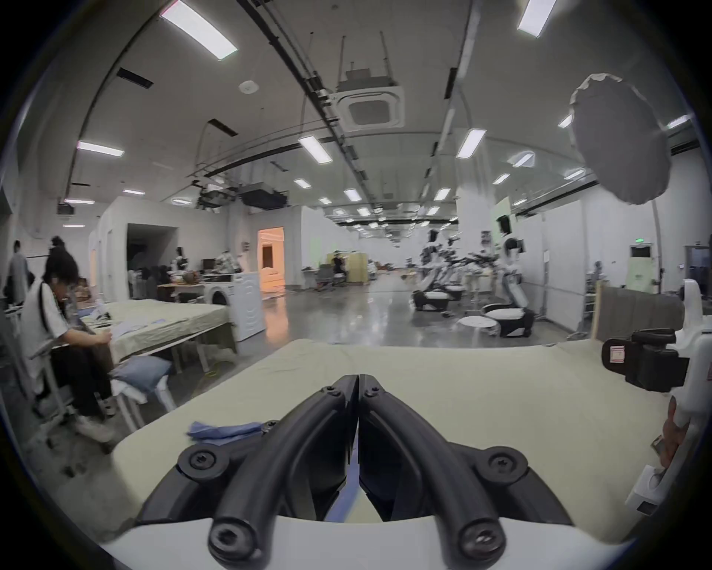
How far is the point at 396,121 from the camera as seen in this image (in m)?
2.731

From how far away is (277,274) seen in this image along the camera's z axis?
7.782m

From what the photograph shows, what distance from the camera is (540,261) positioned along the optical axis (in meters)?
2.690

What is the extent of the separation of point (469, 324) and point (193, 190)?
8319mm

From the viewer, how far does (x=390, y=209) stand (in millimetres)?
8554

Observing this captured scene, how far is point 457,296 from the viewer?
15.556ft

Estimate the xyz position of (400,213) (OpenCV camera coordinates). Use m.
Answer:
(1.889, -3.118, 8.582)

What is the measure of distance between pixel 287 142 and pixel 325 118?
3.010 m

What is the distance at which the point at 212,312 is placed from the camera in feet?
4.892

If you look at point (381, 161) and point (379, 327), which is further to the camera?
point (381, 161)

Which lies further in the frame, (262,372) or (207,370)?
(207,370)

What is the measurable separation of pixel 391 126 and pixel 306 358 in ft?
12.194

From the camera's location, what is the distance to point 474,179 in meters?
5.254

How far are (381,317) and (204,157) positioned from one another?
7.678 metres

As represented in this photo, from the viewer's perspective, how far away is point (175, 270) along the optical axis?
3.998 meters

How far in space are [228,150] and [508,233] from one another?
26.415 ft

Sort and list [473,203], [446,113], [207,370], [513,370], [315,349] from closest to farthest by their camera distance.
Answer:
[513,370], [315,349], [207,370], [446,113], [473,203]

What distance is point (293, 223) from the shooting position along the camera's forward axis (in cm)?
723.8

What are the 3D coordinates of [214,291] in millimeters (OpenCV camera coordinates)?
(-1768, 66, 2251)

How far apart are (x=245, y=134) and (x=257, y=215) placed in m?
3.281

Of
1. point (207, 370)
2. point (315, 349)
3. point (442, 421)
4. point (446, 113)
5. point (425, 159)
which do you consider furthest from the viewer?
point (425, 159)

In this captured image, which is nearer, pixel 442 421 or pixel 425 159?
pixel 442 421

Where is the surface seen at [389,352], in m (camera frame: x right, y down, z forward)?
(0.169, 0.338, 1.029)
